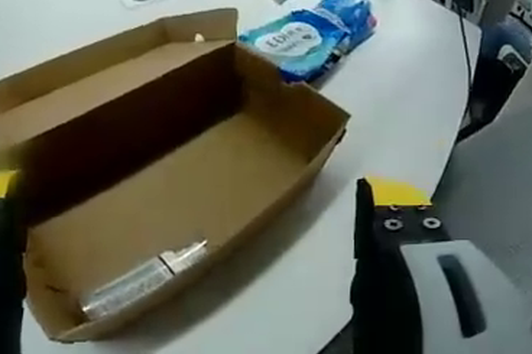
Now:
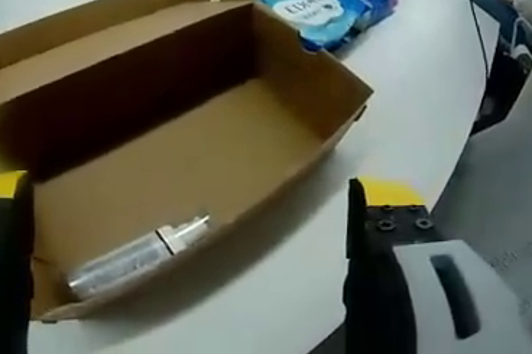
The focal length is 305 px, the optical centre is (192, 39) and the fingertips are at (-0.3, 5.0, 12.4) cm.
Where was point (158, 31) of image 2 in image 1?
[148, 75]
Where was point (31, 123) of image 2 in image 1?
[36, 165]
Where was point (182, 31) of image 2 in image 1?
[170, 73]
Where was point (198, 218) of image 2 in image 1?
[197, 243]
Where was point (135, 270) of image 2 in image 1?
[141, 292]
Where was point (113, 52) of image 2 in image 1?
[109, 97]
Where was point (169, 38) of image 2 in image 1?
[159, 81]
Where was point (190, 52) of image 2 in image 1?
[178, 92]
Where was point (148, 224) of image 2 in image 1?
[152, 251]
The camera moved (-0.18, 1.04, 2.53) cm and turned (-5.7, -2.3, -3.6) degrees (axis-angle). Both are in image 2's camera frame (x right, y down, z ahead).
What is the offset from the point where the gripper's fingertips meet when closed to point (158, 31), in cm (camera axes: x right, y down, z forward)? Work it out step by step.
Same point in image 1: (148, 75)
Lens distortion: too large to triangulate
Estimated depth: about 27.9 cm
Right of the camera = (x - centre x) * depth / focal length = (158 - 192) * 27.9 / 305 = -3.1 cm
Down from the camera = (y - centre y) * depth / focal length = (31 - 39) * 27.9 / 305 = -0.7 cm
From the fingertips = (right, down, depth) - fingertips = (-3.1, -0.7, 27.9) - (-0.3, 5.0, 12.4) = (-2.8, -5.7, 15.5) cm
Between the fingers? no
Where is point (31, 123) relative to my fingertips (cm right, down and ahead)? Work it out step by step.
Same point in image 1: (36, 165)
Lens distortion: too large to triangulate
Estimated depth: about 21.8 cm
Right of the camera: about -13.2 cm
Down from the camera: about 6.9 cm
From the fingertips = (right, down, depth) - fingertips = (-13.2, 6.9, 21.8) - (-0.3, 5.0, 12.4) = (-12.9, 1.9, 9.4) cm
Between the fingers? no
